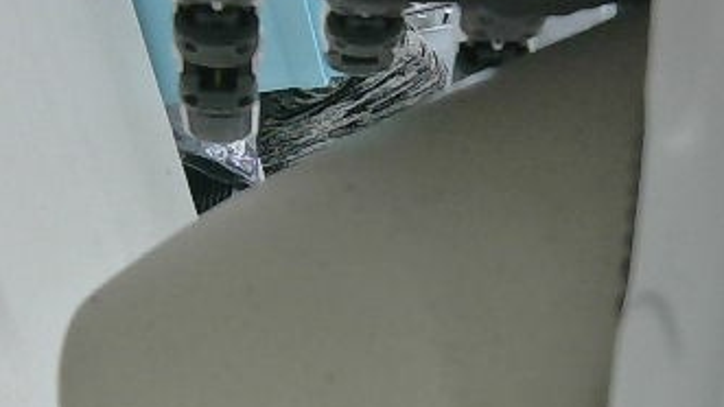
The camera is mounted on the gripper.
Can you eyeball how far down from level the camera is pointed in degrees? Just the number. 5
